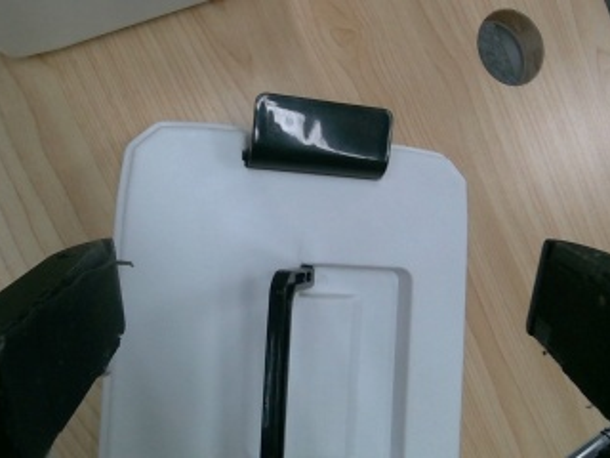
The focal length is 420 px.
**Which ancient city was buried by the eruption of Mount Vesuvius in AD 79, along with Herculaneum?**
Pompeii

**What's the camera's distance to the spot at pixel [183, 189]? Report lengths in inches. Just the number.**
7.3

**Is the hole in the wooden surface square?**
No, the hole in the wooden surface is round.

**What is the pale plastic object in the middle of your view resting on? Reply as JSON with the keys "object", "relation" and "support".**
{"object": "pale plastic case or lid", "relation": "on", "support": "wood-grain surface"}

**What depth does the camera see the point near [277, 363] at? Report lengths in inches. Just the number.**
6.1

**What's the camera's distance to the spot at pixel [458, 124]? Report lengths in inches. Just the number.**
10.0

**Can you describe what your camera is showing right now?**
I'm looking down at a pale plastic case or lid with cut-off corners, lying on a surface with a light wood grain. It has a glossy black piece at its top edge and a black bar running down its middle. My two dark gripper fingers show at the left and right, and there's a round hole in the wooden surface at the upper right.

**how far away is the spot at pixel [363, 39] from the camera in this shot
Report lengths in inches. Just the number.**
9.5

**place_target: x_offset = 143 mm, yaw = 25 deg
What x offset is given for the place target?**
The x offset for the place target is 143 mm.

